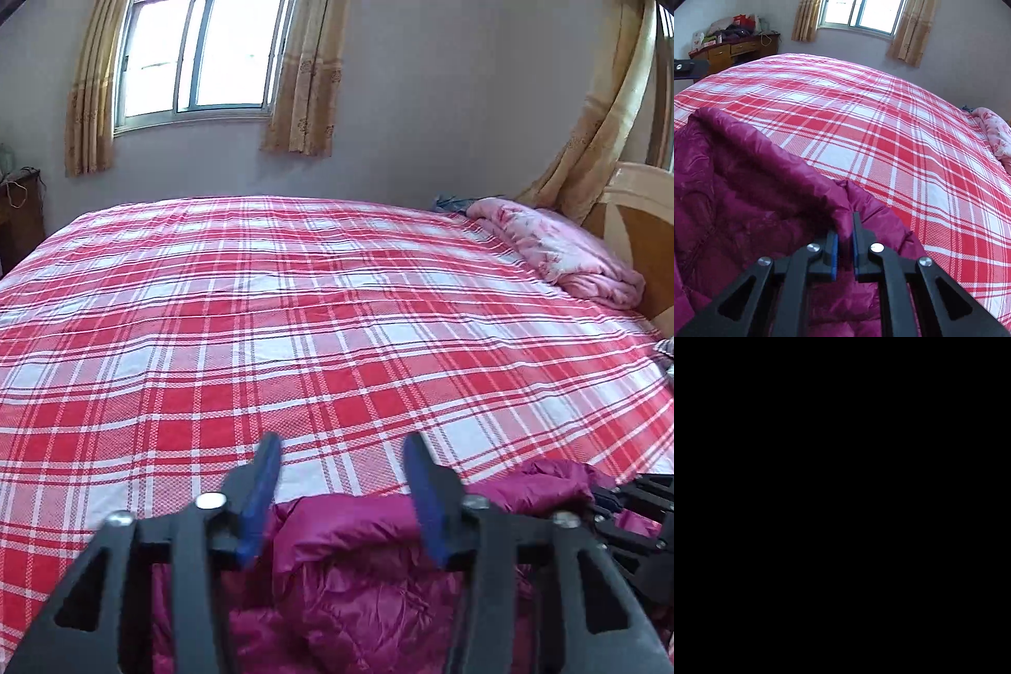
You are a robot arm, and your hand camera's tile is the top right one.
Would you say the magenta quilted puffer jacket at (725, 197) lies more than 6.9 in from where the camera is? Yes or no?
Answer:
No
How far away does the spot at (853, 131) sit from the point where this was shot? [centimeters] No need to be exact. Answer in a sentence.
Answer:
In this image, the depth of the spot at (853, 131) is roughly 27 cm.
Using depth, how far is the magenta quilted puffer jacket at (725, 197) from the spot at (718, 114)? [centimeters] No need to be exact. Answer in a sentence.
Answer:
The segment joining the magenta quilted puffer jacket at (725, 197) and the spot at (718, 114) has a length of 10 cm.
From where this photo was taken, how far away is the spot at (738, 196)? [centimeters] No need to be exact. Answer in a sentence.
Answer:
The spot at (738, 196) is at a depth of 13 cm.
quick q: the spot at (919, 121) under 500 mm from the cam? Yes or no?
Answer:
Yes
